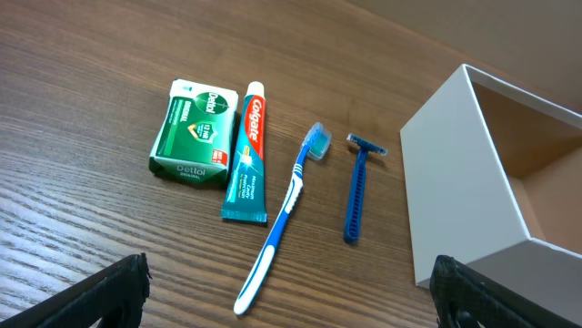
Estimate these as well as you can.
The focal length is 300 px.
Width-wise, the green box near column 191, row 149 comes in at 5.1 centimeters.
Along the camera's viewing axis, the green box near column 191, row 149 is 21.6 centimeters out.
